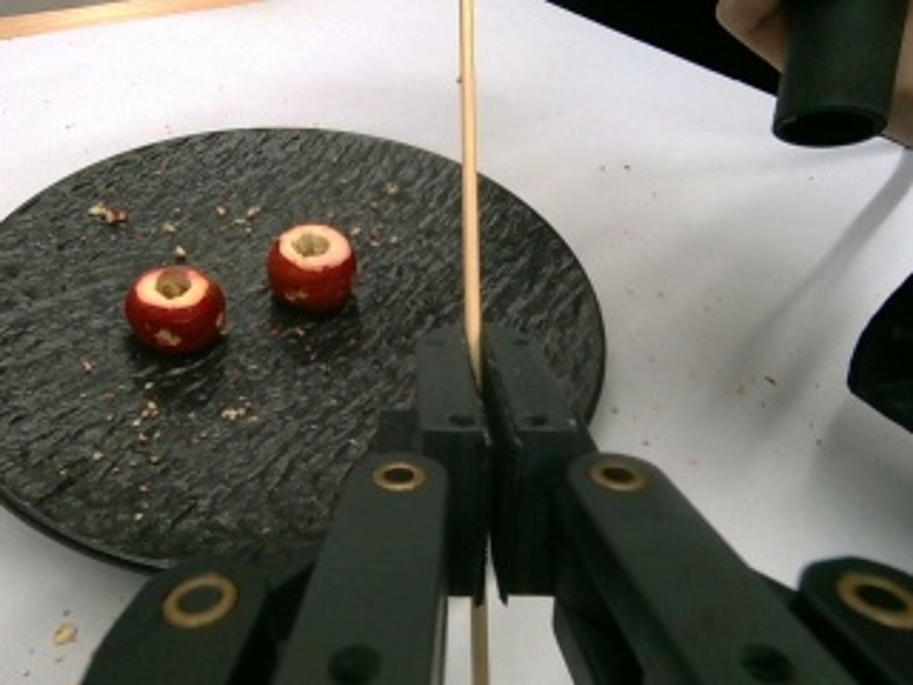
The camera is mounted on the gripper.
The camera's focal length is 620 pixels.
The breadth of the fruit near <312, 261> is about 3.0 cm.
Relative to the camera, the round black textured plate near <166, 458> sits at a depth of 16.5 cm.
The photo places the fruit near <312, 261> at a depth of 20.7 cm.
